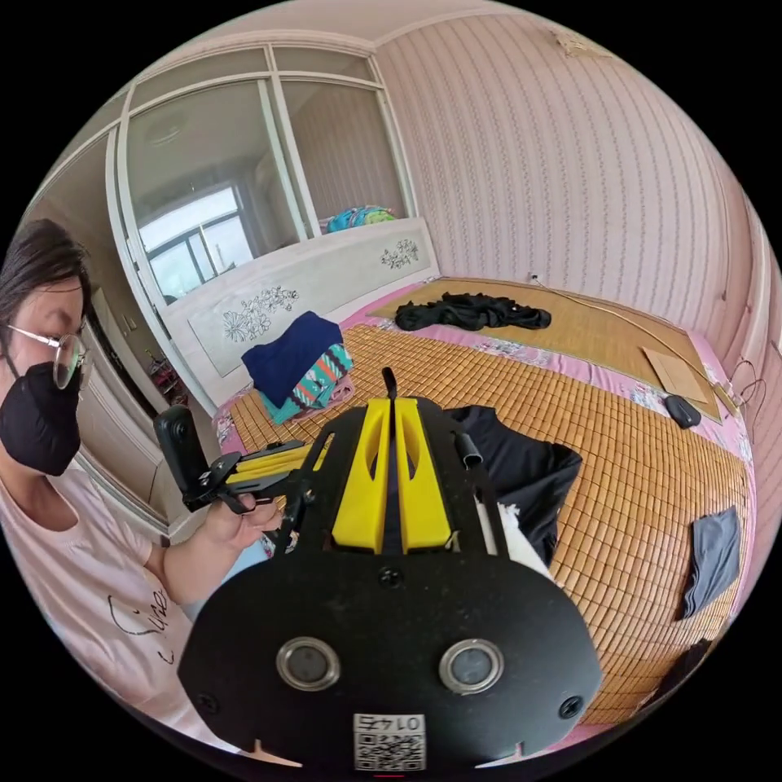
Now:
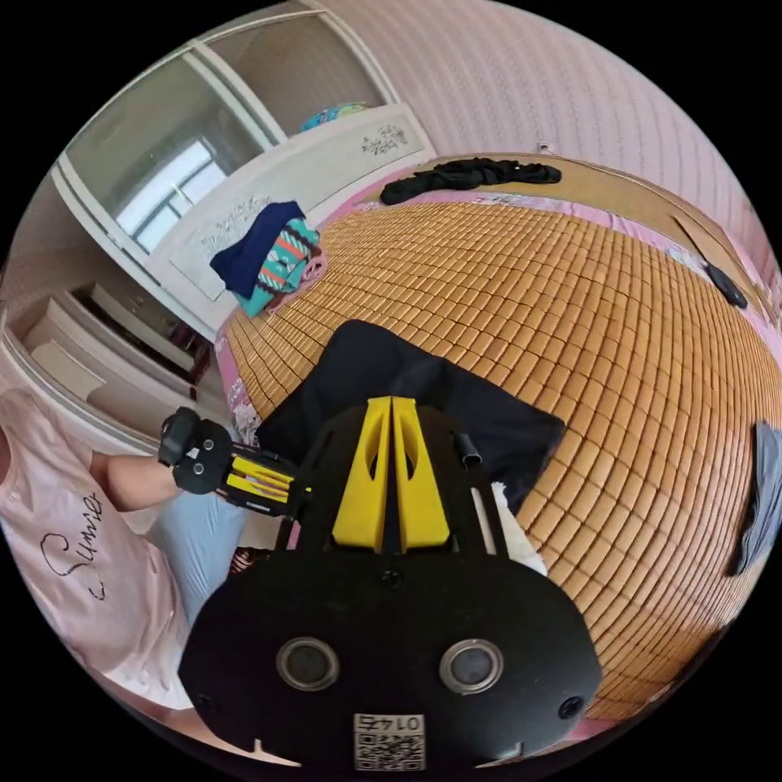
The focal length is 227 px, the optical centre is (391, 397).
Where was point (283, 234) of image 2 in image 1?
[324, 357]
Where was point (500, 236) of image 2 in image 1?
[505, 397]
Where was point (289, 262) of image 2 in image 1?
[324, 384]
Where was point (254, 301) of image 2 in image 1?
[283, 411]
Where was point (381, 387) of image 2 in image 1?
hidden
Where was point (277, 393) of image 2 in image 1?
hidden
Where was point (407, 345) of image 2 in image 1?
hidden
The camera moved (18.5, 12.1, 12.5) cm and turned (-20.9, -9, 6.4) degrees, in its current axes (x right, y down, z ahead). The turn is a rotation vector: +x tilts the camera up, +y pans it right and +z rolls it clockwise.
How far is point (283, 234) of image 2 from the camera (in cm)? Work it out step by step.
In image 1: (324, 357)
Lens distortion: too large to triangulate
Estimated depth ≈ 53.7 cm
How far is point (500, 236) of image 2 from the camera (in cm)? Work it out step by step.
In image 1: (505, 397)
Lens distortion: too large to triangulate
Estimated depth ≈ 44.8 cm
